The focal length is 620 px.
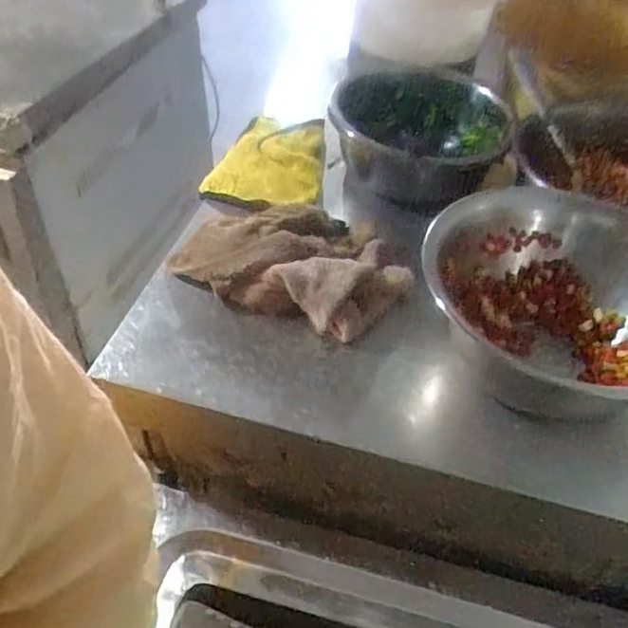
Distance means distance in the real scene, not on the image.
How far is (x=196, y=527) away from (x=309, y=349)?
0.20 meters

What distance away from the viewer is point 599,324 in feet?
1.82

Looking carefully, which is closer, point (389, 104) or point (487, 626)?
point (487, 626)

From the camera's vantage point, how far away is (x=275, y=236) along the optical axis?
555 mm

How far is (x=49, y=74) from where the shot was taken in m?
1.09

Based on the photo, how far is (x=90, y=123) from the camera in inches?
48.77

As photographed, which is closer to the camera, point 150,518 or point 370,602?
point 150,518

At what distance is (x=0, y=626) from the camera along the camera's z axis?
301mm

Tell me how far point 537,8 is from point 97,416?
82.9 cm

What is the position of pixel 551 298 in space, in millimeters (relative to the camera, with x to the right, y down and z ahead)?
(216, -14, 562)

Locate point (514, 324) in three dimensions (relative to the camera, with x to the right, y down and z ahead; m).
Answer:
(0.181, 0.010, 0.556)

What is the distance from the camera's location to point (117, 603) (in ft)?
1.00

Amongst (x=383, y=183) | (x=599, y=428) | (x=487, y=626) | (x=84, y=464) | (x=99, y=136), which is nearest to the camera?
(x=84, y=464)

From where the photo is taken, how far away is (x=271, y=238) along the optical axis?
55.2cm

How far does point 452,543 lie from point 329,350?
20.0 centimetres

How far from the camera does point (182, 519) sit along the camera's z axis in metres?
0.56

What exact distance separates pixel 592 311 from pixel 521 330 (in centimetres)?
6.7

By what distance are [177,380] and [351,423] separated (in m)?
0.14

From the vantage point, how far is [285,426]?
47.8 centimetres

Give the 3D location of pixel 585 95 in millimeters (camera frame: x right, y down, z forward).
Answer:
(300, -241, 680)

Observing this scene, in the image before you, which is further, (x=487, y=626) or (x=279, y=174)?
(x=279, y=174)

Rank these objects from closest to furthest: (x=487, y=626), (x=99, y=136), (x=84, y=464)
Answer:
(x=84, y=464) < (x=487, y=626) < (x=99, y=136)

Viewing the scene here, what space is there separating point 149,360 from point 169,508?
15.0 centimetres
